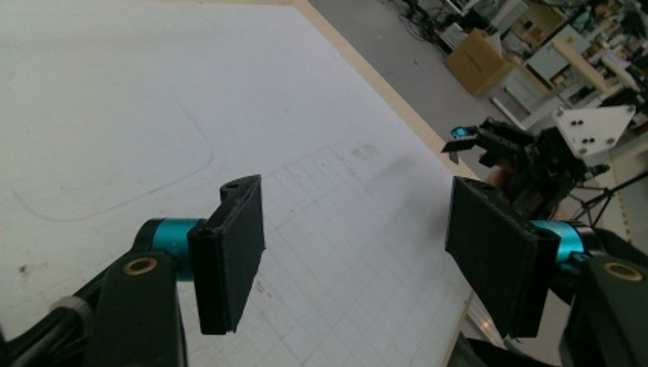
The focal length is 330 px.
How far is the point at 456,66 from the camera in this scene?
2.909m

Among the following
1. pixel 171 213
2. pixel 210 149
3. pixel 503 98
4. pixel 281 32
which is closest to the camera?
pixel 171 213

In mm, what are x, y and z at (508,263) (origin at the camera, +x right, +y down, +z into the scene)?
(42, 18, 75)

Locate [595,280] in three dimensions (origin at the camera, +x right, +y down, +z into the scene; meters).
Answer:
(0.049, 0.018, 0.060)

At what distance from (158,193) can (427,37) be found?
3.484 metres

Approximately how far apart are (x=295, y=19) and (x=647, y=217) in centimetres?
405.2

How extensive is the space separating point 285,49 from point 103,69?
0.252m

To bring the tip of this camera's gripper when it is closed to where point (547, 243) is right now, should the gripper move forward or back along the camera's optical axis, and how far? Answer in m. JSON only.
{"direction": "back", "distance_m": 0.046}

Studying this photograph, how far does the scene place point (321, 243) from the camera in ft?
1.039

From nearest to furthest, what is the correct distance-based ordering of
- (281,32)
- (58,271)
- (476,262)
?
1. (476,262)
2. (58,271)
3. (281,32)

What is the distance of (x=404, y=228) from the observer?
1.291 feet

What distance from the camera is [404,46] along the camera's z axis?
276.7cm

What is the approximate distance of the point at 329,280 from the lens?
0.977 feet

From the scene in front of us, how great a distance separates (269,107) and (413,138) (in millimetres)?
251

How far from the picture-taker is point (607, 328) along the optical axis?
0.173 ft

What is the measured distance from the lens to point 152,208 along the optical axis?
25.2 centimetres

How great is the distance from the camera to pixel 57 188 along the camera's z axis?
226 millimetres

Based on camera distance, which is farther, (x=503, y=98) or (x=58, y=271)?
(x=503, y=98)

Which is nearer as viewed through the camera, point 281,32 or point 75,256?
point 75,256

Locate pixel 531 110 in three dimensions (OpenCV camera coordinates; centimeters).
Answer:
(223.1, -78.4, 355.5)

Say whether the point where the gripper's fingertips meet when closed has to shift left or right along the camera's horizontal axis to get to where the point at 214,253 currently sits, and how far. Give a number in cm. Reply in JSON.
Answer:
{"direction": "left", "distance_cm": 3.3}

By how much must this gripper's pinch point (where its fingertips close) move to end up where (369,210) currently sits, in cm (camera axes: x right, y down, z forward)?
(4.2, 2.3, 26.7)

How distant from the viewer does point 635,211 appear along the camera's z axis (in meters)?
3.067

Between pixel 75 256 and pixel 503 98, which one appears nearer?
pixel 75 256

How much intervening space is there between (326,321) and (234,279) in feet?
0.714

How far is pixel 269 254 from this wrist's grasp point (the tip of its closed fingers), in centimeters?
18.5

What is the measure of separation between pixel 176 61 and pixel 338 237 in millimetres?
254
